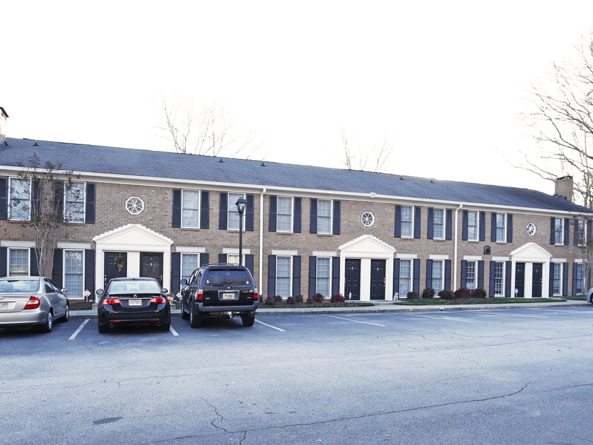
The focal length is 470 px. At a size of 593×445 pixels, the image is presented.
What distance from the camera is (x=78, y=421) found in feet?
16.4

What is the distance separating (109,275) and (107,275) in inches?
4.2

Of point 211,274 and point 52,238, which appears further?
point 52,238

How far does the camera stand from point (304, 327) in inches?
516

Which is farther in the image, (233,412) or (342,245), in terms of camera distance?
(342,245)

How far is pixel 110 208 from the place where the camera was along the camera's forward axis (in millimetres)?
19442

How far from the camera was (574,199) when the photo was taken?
1710 inches

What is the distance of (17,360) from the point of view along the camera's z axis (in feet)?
27.0

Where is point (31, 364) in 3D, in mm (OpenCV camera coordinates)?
(-4529, 2425, 7891)

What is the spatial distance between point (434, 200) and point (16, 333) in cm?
1963

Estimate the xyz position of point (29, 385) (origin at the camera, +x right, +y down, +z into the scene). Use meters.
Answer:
(-3.72, 2.28, 6.44)

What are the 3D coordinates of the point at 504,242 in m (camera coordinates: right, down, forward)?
(11.78, 1.16, 26.81)

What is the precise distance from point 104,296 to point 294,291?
1143 cm

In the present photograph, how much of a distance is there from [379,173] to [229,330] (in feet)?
60.0

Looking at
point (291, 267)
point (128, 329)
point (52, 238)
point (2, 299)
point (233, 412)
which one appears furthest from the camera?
point (291, 267)

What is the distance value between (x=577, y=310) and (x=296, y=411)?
18895 mm

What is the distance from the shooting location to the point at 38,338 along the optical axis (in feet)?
34.9

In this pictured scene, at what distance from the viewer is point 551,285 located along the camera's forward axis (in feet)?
93.5

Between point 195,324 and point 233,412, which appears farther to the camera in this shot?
point 195,324

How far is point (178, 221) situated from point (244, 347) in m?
11.7

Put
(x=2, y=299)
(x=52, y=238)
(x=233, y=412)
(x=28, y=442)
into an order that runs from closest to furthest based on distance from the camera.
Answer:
(x=28, y=442), (x=233, y=412), (x=2, y=299), (x=52, y=238)

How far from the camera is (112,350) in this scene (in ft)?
30.5

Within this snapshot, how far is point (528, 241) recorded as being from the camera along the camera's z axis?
1087 inches
